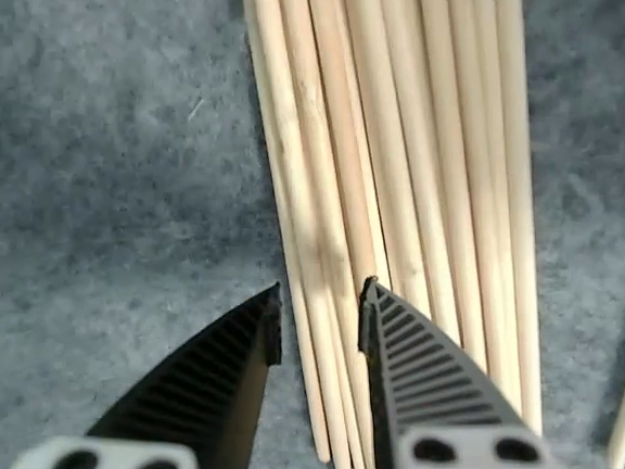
[request] Estimate how far from the lens pixel (152, 342) is.
[reply] Approx. 16 cm
[request] Order pixel (402, 358) and pixel (624, 151) by distance to the camera: which is closest?
[reply] Pixel (402, 358)
[request] What depth would a depth sensor at the camera report for pixel (548, 197)?
[reply] Approx. 13 cm
[request] For this image, determine the depth of pixel (555, 175).
[reply] Approx. 13 cm
[request] What distance is pixel (420, 305) from the camera at?
[reply] Approx. 14 cm
[request] Find the real distance, not the image one, between pixel (548, 197) and pixel (152, 342).
[reply] Approx. 12 cm
[request] Give me the direct distance from pixel (555, 175) to pixel (402, 358).
[reply] Approx. 7 cm
[request] how far is it pixel (615, 343) to pixel (420, 305)
[reply] Approx. 6 cm
